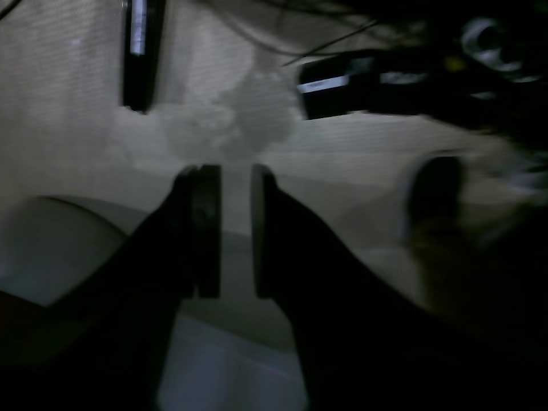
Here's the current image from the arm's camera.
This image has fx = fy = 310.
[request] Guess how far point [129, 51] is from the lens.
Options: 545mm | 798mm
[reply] 545mm
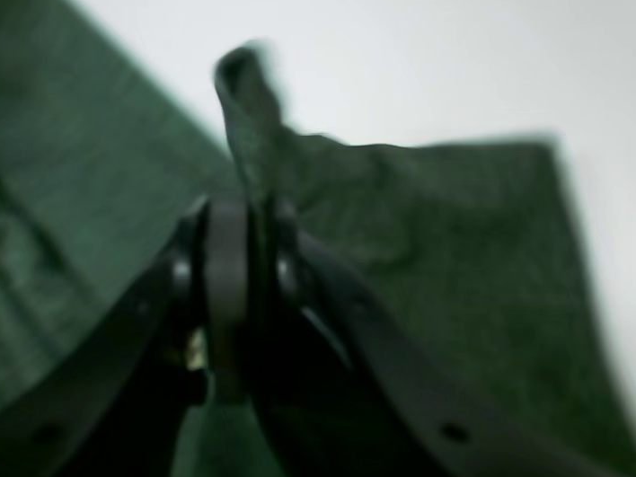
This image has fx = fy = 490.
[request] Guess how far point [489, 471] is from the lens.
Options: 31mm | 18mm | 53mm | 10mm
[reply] 53mm
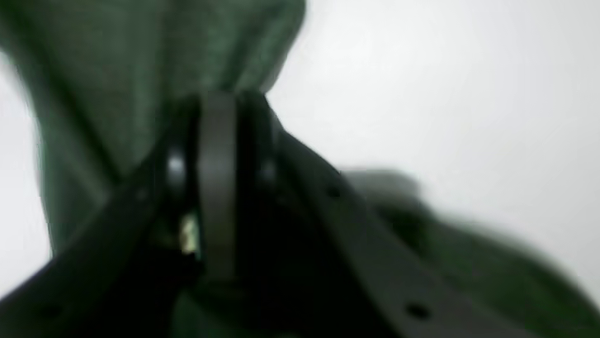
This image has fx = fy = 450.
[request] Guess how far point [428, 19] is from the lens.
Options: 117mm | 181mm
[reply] 117mm
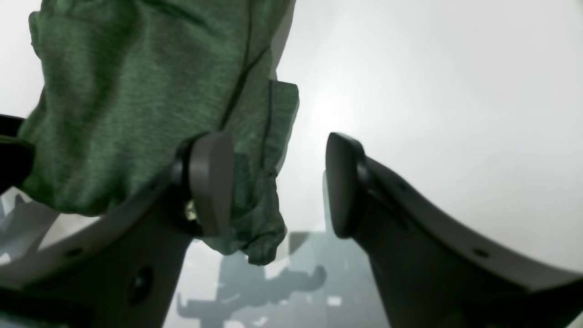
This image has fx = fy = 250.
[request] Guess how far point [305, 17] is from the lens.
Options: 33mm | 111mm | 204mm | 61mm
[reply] 204mm
